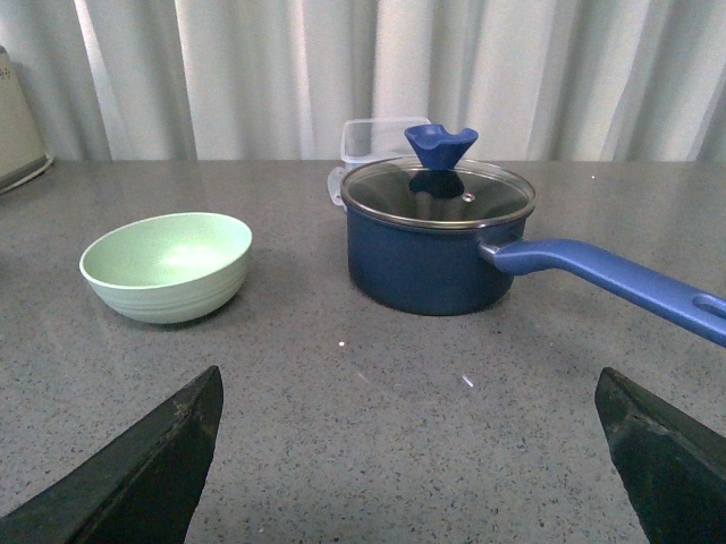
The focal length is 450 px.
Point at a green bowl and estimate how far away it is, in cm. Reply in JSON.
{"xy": [168, 266], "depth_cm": 43.2}
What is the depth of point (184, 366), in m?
0.333
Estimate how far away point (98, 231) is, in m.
0.538
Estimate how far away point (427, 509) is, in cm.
23.9
